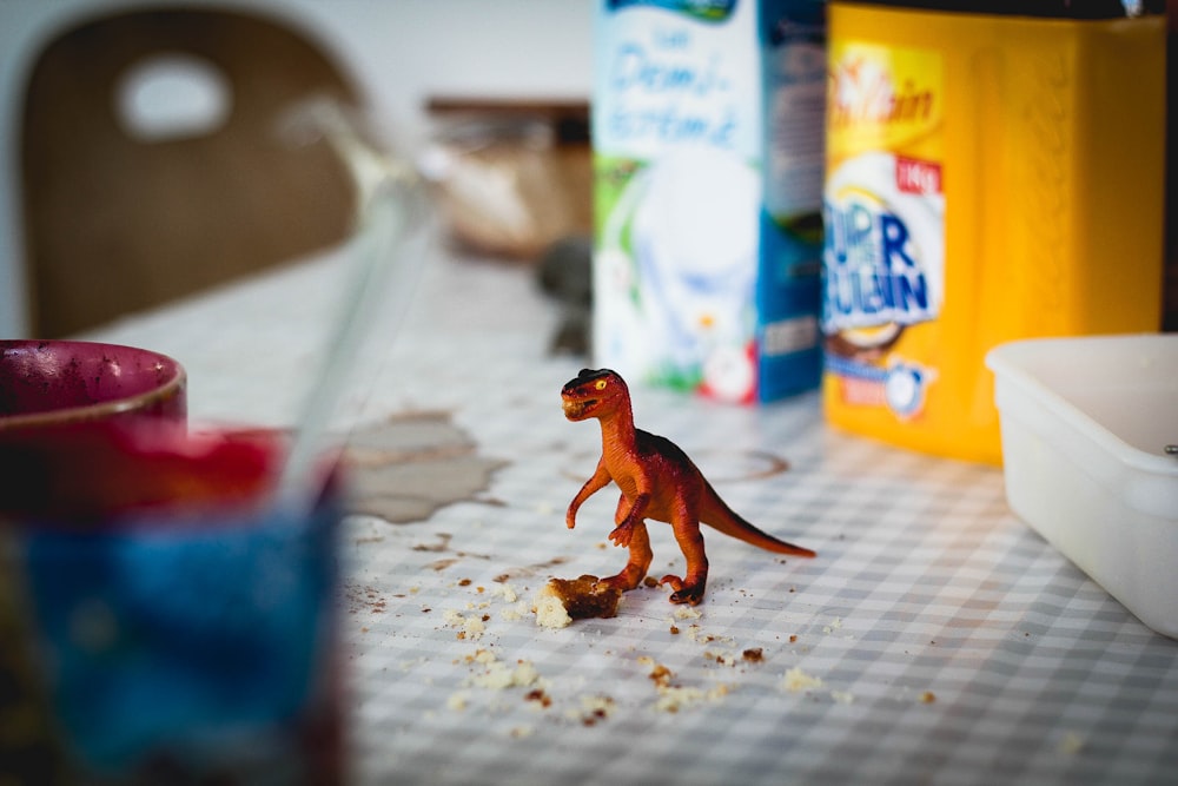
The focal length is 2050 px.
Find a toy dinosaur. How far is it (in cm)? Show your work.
Pixel: (653, 489)
Edge pixels: (570, 381), (707, 579)
Size in pixels = sqrt((707 - 570)**2 + (579 - 381)**2) = 241 px
Actual size ~ 5.8 cm
Distance from the camera = focal length * actual size / size in pixels = 2050 * 5.8 / 241 = 49.3 cm
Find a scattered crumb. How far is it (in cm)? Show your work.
Pixel: (575, 601)
Edge pixels: (536, 607), (621, 593)
Size in pixels = sqrt((621 - 536)**2 + (607 - 593)**2) = 86 px
Actual size ~ 2.1 cm
Distance from the camera = focal length * actual size / size in pixels = 2050 * 2.1 / 86 = 50.1 cm
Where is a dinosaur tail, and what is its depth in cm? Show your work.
Pixel: (742, 527)
Edge pixels: (700, 501), (816, 555)
Size in pixels = sqrt((816 - 700)**2 + (555 - 501)**2) = 128 px
Actual size ~ 3.2 cm
Distance from the camera = focal length * actual size / size in pixels = 2050 * 3.2 / 128 = 51.2 cm
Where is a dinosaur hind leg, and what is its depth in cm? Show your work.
Pixel: (694, 563)
Edge pixels: (689, 516), (689, 603)
Size in pixels = 603 - 516 = 87 px
Actual size ~ 2.2 cm
Distance from the camera = focal length * actual size / size in pixels = 2050 * 2.2 / 87 = 51.8 cm
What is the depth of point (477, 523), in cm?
57.3
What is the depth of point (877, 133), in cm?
61.4
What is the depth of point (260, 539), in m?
0.36
